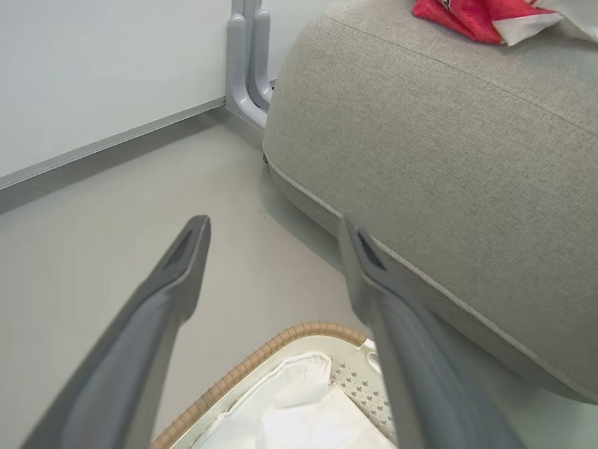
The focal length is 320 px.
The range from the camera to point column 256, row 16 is 570 millimetres.
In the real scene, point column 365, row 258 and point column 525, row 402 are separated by 485 millimetres, point to point.
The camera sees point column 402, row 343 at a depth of 73 millimetres.
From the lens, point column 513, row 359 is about 389 millimetres away.
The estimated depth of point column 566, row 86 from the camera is 286 millimetres.
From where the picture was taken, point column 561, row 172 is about 276 millimetres away.
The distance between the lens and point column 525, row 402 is 435 millimetres.
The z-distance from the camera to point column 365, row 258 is 95 millimetres.
